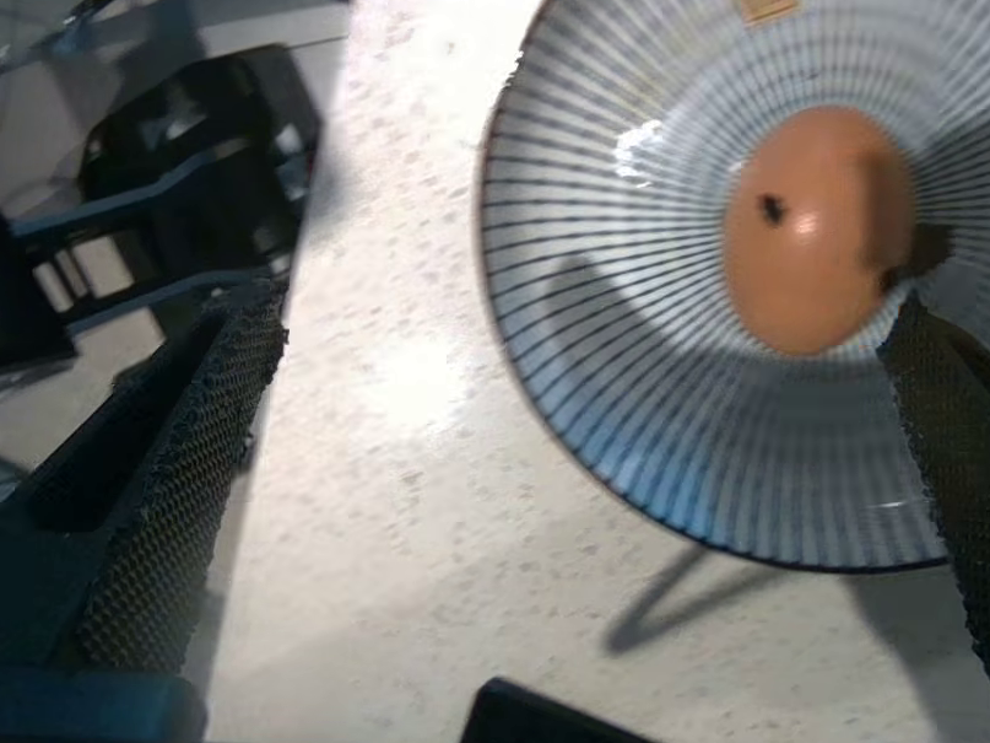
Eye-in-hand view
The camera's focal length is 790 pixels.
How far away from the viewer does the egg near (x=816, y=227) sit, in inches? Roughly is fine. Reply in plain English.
From the lens, the egg near (x=816, y=227) is about 7 inches away.
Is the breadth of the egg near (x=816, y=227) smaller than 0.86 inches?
No
